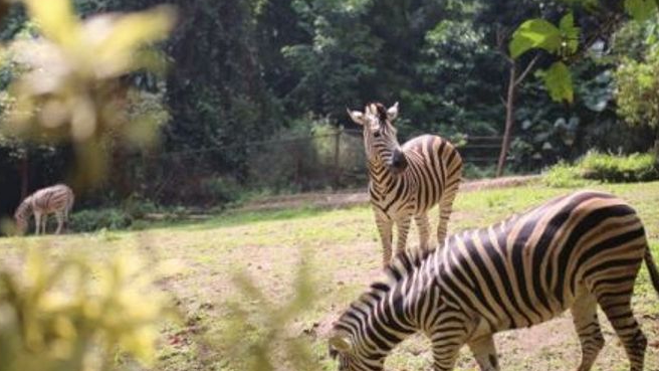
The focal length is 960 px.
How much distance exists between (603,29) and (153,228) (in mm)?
14559

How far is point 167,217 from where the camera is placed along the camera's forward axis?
63.3 feet

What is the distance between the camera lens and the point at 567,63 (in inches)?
100

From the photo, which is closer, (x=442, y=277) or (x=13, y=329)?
(x=13, y=329)

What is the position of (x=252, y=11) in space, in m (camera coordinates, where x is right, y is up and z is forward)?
(-2.23, 5.04, 28.04)

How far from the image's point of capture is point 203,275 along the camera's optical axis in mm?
9480

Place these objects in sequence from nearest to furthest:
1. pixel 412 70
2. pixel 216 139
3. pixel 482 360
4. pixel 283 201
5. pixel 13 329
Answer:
pixel 13 329 → pixel 482 360 → pixel 283 201 → pixel 216 139 → pixel 412 70

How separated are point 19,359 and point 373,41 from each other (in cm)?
2772

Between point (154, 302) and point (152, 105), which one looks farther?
point (152, 105)

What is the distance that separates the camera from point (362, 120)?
1034cm

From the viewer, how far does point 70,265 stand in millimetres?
1201

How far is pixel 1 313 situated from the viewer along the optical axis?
3.57 feet

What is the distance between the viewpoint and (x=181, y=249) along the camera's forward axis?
1181 centimetres

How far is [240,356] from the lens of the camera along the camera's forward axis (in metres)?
1.33

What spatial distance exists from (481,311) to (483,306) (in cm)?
3

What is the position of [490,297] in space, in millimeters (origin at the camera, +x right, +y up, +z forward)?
(916, -634, 5462)

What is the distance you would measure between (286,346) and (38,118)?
1.88 feet

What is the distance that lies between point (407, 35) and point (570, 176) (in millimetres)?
14418

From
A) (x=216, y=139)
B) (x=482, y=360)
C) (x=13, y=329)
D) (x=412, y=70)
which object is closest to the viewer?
(x=13, y=329)

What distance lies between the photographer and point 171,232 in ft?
48.6

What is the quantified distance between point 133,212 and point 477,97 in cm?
1308

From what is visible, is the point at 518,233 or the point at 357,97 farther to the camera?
the point at 357,97

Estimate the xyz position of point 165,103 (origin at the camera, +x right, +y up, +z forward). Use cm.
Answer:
(-409, 205, 2403)
